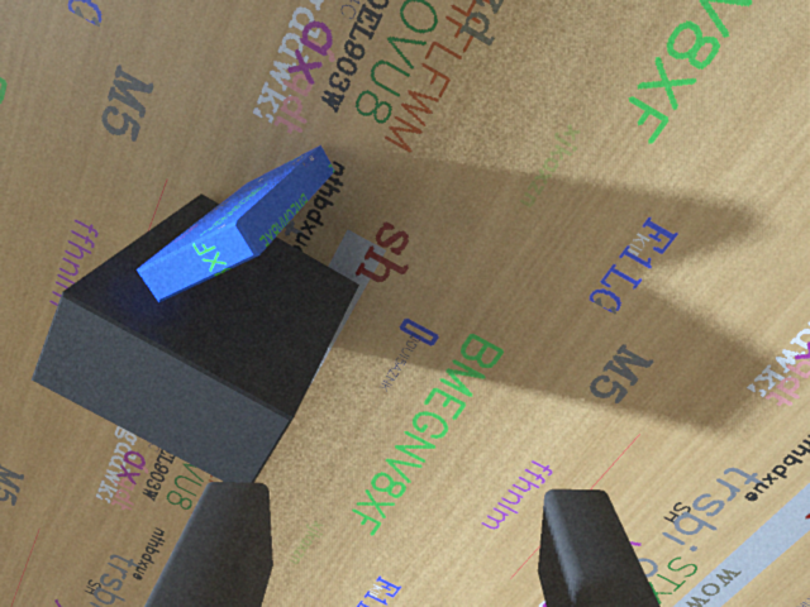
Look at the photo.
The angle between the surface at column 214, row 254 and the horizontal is 0 deg.
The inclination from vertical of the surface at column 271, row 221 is 0 deg.
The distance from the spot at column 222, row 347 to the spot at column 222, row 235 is 3 centimeters.
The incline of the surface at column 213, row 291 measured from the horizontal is 90 deg.
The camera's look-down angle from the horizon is 63 deg.
